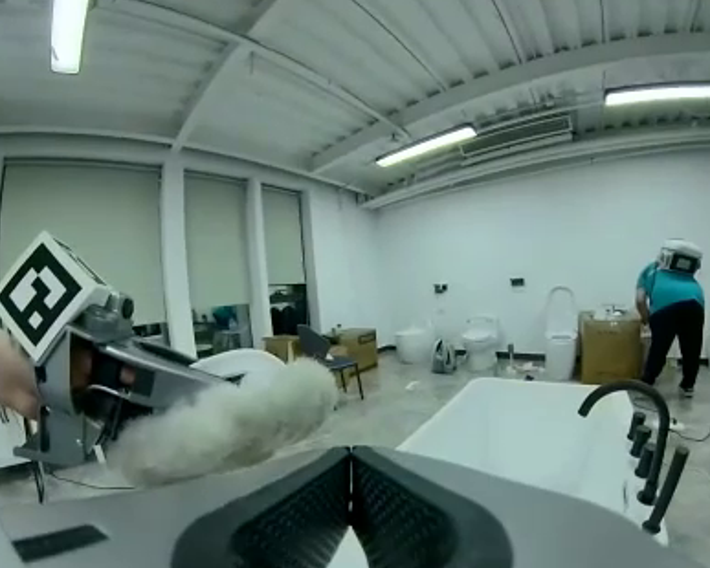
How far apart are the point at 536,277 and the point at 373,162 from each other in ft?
8.072

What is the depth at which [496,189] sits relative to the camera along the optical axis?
328.4cm

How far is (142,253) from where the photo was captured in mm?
2165

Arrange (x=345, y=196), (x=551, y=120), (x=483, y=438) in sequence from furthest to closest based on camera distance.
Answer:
(x=345, y=196), (x=551, y=120), (x=483, y=438)

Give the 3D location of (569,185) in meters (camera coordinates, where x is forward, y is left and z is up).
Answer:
(2.708, -2.493, 1.194)

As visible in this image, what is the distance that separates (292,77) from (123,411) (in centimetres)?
250.7

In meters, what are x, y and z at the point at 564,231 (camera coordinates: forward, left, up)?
(2.774, -2.423, 0.650)

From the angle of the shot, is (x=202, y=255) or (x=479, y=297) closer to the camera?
(x=202, y=255)

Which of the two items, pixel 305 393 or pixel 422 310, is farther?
pixel 422 310

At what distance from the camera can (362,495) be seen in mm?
85

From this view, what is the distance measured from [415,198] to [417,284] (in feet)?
4.206

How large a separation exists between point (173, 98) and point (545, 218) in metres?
3.956

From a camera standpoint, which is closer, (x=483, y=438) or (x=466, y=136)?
(x=483, y=438)

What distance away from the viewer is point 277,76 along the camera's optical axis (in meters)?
1.888

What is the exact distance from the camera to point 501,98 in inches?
88.78

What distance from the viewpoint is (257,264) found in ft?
9.664

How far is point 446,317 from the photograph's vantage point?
3747 mm

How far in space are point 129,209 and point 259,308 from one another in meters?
1.629

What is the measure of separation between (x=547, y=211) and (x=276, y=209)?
3265 millimetres

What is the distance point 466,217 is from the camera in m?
3.550

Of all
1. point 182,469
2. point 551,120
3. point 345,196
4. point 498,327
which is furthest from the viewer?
point 345,196

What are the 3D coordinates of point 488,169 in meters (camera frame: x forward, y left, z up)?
(3.013, -1.577, 1.382)

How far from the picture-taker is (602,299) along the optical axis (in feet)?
8.137
